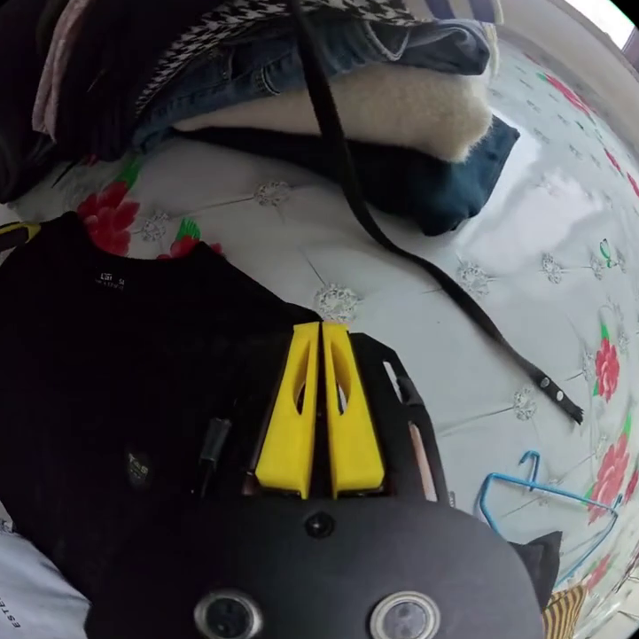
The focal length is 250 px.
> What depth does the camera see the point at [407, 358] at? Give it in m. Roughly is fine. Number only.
0.22
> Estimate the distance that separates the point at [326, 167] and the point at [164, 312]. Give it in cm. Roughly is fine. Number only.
23
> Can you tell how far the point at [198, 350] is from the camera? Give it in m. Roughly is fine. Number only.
0.20
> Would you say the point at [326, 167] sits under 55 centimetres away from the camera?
Yes.
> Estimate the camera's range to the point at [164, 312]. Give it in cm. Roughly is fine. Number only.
21
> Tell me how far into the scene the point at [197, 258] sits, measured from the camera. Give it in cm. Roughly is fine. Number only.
22
